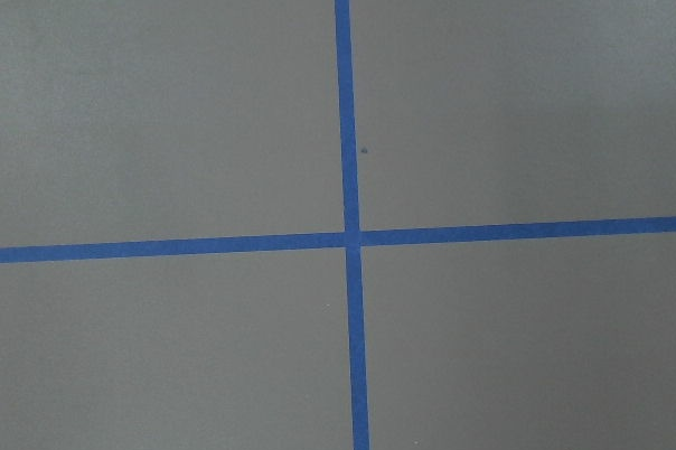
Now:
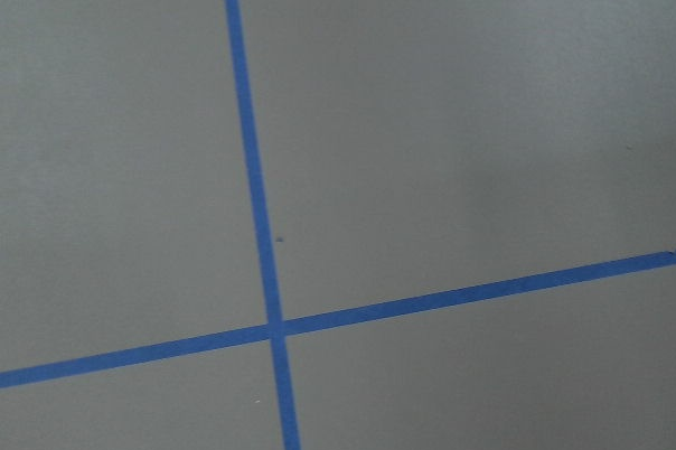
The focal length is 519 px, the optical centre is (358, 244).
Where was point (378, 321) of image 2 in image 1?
[454, 244]
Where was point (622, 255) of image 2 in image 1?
out of view
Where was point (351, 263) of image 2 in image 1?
[434, 184]
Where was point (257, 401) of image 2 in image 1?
[328, 304]
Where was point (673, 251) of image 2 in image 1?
out of view
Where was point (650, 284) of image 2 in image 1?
out of view
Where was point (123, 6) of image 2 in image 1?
out of view
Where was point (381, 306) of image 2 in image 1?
[458, 229]
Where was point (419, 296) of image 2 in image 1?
[497, 224]
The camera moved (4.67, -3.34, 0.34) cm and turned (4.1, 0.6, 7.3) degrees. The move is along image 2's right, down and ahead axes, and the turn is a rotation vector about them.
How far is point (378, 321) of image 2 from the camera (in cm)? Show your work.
Same point in image 1: (454, 244)
Lens distortion: small
With the camera's turn undone = (454, 244) rotated by (-4.1, -0.6, -7.3) degrees = (450, 269)
Shift in x = 450 − 378 = 72 px
Pixels from centre = 450 − 358 = 92 px
Depth = (focal length × move right − pixels from centre × move ahead) / shift = (519 × 4.67 − 92 × 0.34) / 72 = (2423.73 − 31.28) / 72 = 2392.45 / 72 = 33.2 cm
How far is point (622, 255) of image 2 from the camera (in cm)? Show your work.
Same point in image 1: out of view, so can't triangulate
Depth by eye ≈ 34.4 cm
